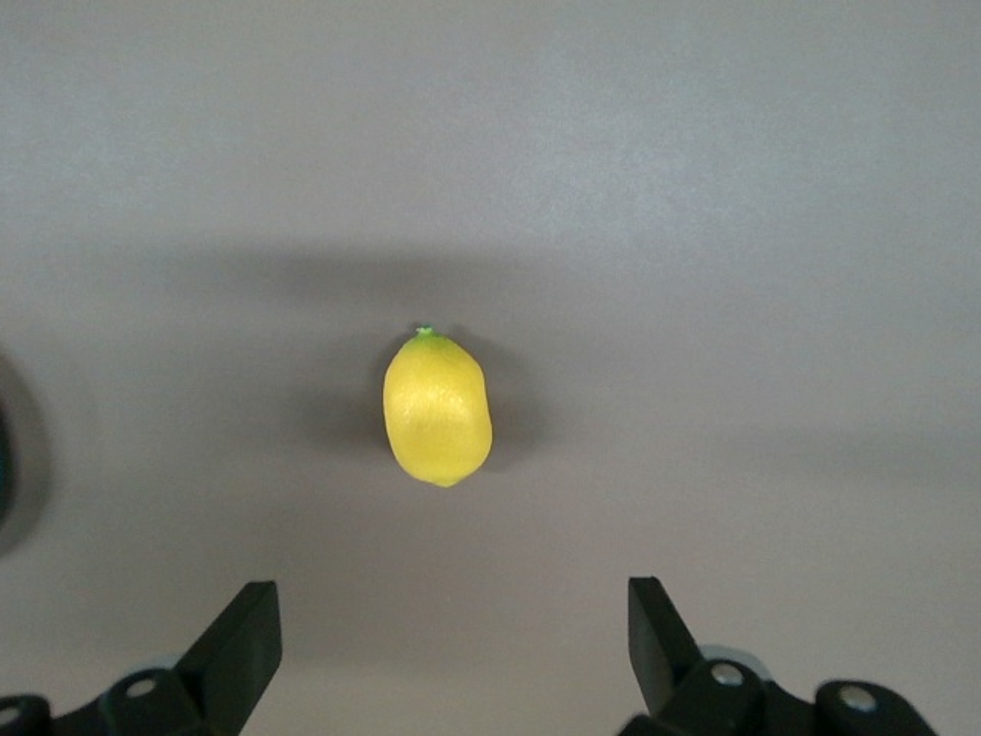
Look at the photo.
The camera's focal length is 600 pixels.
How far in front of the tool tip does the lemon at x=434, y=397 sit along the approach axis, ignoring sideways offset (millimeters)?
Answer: 161 mm
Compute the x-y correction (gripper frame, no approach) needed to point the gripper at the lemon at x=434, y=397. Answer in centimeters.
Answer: left: 2.0 cm, then up: 2.6 cm
